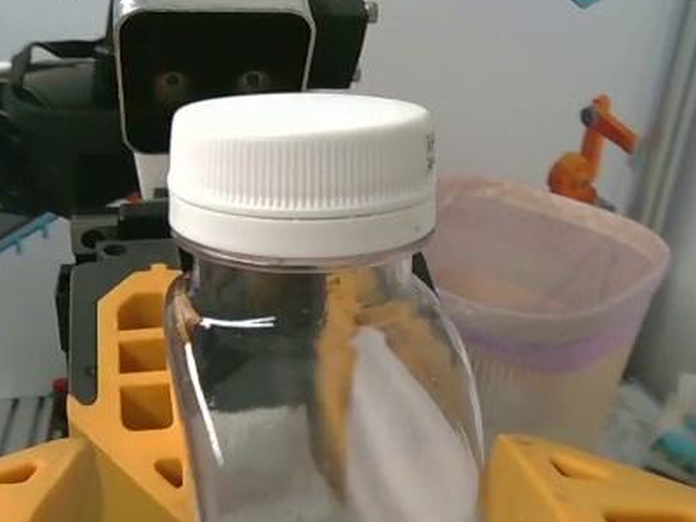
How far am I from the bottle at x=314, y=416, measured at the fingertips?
approx. 0.014 m

